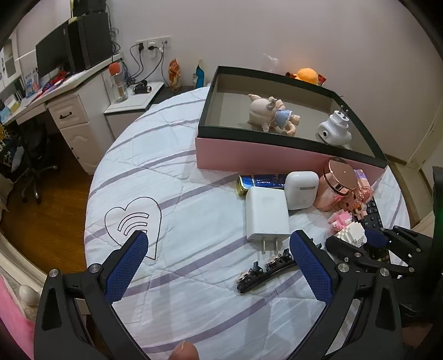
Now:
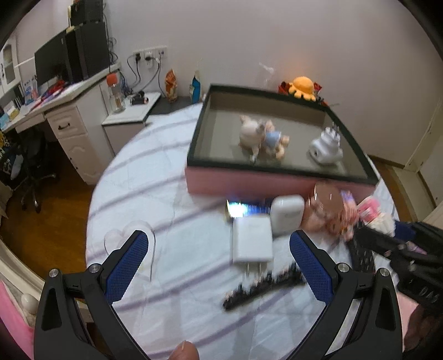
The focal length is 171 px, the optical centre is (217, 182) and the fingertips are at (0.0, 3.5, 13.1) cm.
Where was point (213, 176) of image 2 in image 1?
[224, 149]
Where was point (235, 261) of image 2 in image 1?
[249, 237]
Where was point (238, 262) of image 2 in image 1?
[252, 238]
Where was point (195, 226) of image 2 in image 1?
[205, 201]
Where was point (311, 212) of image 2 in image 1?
[325, 188]
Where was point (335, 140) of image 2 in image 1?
[344, 121]
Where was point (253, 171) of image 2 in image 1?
[266, 144]
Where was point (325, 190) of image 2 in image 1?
[339, 166]
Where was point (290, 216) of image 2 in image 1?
[305, 189]
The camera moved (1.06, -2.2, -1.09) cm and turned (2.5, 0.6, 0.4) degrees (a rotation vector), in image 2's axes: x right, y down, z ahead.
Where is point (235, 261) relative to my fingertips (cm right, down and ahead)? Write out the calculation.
Match in image 1: (249, 237)
Lens distortion: too large to triangulate
Depth by eye ≈ 15.6 cm
Right of the camera ≈ 1.8 cm
Down from the camera ≈ 7.8 cm
Offset = (right, down, depth) − fingertips = (1.8, 7.8, 15.6) − (0.0, 3.5, 13.1) = (1.8, 4.3, 2.5) cm
Between the fingers? no
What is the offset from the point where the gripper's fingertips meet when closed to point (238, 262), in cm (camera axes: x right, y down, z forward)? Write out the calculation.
Match in image 1: (252, 238)
Lens distortion: too large to triangulate
Depth by eye ≈ 15.5 cm
Right of the camera ≈ 2.1 cm
Down from the camera ≈ 7.9 cm
Offset = (right, down, depth) − fingertips = (2.1, 7.9, 15.5) − (0.0, 3.5, 13.1) = (2.1, 4.4, 2.4) cm
Between the fingers? no
